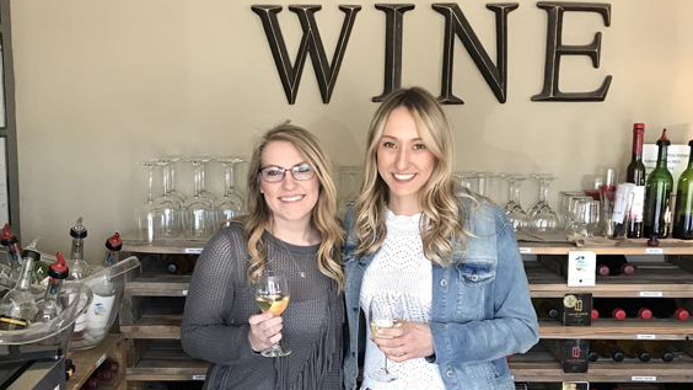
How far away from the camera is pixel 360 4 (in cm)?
253

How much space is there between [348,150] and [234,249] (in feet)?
3.35

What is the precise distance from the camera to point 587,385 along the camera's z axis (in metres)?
2.29

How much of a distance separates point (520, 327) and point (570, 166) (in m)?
1.23

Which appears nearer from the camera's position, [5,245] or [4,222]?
[5,245]

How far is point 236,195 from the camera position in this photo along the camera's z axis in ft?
7.69

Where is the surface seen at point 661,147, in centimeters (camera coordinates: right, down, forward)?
(123, -19, 234)

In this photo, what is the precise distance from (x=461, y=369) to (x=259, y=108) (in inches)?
57.1

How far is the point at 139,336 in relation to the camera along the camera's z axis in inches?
86.2

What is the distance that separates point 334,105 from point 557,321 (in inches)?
49.1

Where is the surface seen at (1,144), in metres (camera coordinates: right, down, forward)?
(-1.40, -0.20, 2.46)

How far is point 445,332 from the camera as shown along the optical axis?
1544 mm

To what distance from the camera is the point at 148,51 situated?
2.55 metres

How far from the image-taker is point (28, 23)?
2542 mm

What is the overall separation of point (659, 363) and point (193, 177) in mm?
2026

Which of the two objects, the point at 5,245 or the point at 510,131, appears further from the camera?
the point at 510,131

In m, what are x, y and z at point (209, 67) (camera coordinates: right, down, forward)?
(-0.58, -0.54, 2.56)

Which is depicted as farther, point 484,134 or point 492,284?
point 484,134

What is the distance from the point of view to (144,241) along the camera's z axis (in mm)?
2227

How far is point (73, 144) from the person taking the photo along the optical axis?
2.60m

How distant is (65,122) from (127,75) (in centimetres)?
33
